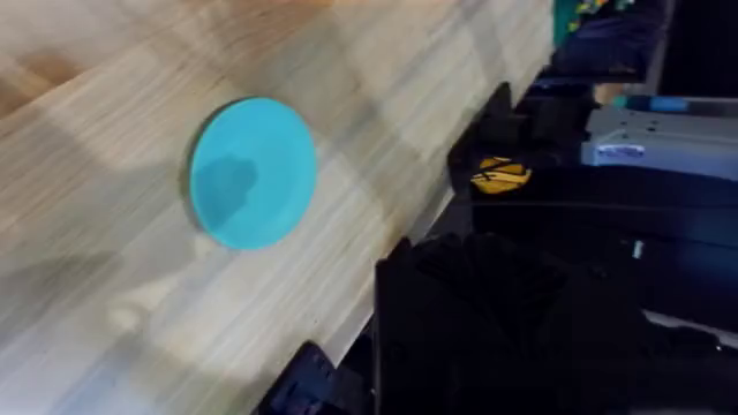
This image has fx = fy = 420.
Please tell me the depth of the plate at (250, 173) as seen from the camera. Report lengths in inches. 12.6
How much more depth does the surface at (456, 65) have than the surface at (204, 299)? Report lengths in inches. 8.9
Depth of the surface at (404, 38) from the viewer? Report lengths in inches. 17.5
